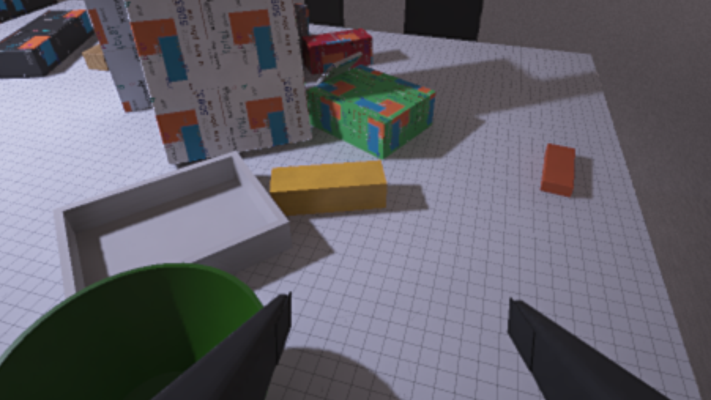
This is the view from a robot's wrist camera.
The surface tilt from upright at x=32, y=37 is 89°.
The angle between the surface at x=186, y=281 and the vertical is 29°.
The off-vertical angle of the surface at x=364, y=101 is 90°.
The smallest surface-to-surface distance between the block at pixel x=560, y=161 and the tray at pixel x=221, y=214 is 20.4 centimetres.
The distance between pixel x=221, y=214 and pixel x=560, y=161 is 28.1 centimetres.
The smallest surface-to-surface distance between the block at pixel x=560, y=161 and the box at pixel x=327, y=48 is 24.9 centimetres.
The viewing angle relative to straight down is 49°.
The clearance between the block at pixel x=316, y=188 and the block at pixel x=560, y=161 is 12.9 centimetres.
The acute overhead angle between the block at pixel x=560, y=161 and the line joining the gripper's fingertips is 69°.
